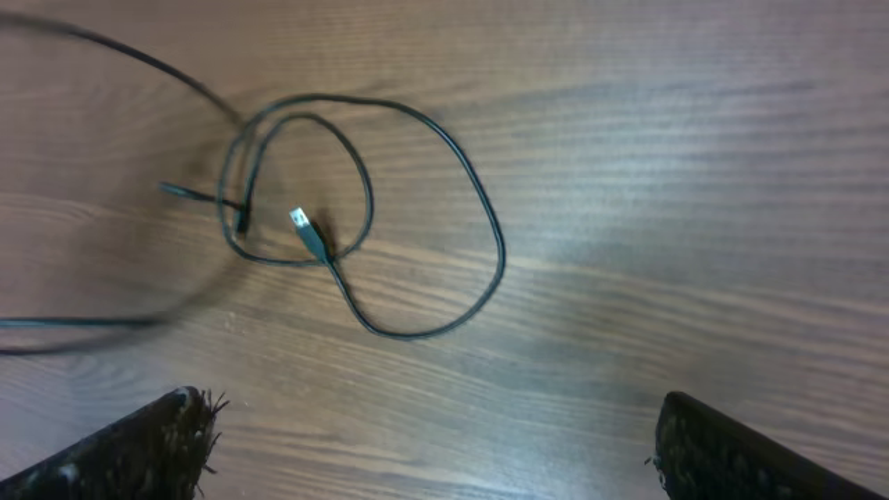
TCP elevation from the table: 8.7 inches
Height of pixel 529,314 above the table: 0.0 inches
